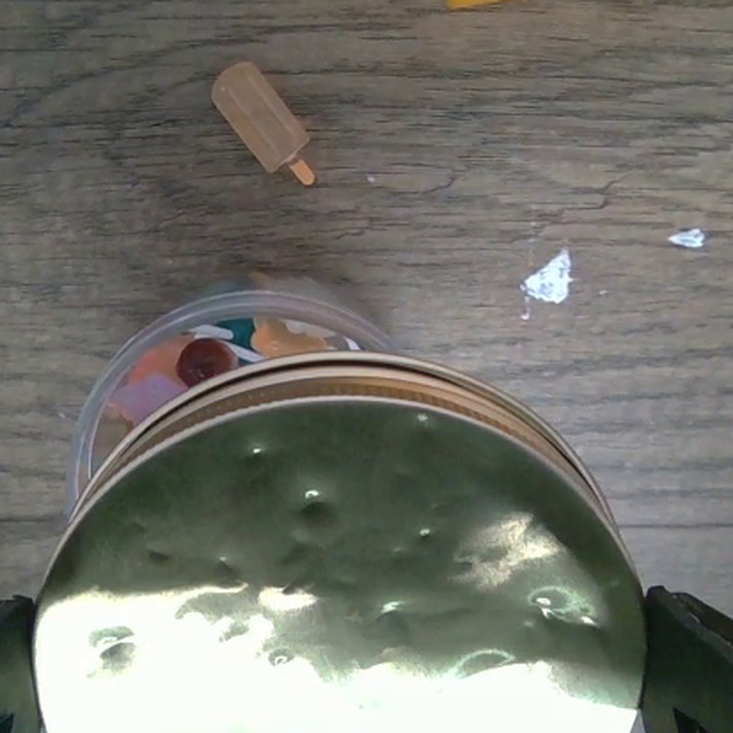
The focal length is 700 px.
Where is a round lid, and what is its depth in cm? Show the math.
Location: (355, 595)
Edges: (41, 596), (639, 592)
Size in pixels = √((639 - 41)² + (596 - 592)²) = 598 px
True size ≈ 7.4 cm
Distance from the camera = focal length × true size / size in pixels = 700 × 7.4 / 598 = 8.7 cm
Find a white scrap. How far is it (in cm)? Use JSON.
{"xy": [694, 236], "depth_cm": 20.2}
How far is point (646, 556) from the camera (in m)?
0.23
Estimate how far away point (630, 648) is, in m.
0.09
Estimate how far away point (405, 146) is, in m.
0.19
